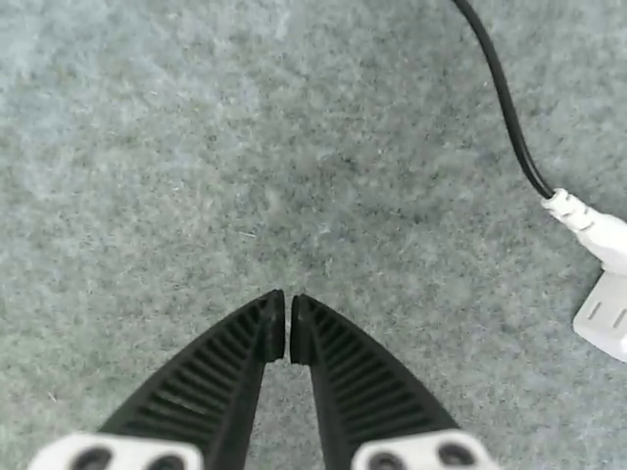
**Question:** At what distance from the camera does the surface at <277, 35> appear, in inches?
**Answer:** 5.8 in

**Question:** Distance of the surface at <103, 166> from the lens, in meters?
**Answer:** 0.150 m

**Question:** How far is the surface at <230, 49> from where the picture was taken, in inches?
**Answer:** 5.8 in

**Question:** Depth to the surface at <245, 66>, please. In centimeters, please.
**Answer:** 14.9 cm

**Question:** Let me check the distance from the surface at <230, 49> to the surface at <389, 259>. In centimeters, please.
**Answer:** 8.9 cm

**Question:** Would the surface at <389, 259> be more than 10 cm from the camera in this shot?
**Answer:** yes

